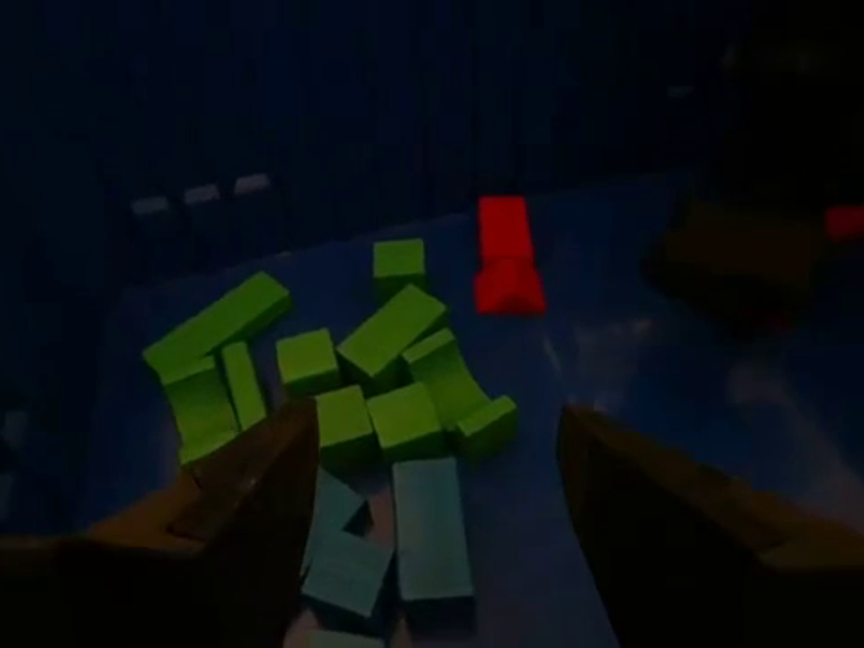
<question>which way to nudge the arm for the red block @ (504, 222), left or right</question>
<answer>right</answer>
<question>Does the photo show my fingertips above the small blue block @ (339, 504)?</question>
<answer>yes</answer>
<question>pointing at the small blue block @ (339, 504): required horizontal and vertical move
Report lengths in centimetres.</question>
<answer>left 2.6, down 11.2</answer>
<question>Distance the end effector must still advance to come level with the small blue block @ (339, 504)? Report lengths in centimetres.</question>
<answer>12.1</answer>
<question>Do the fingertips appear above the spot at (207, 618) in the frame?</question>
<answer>yes</answer>
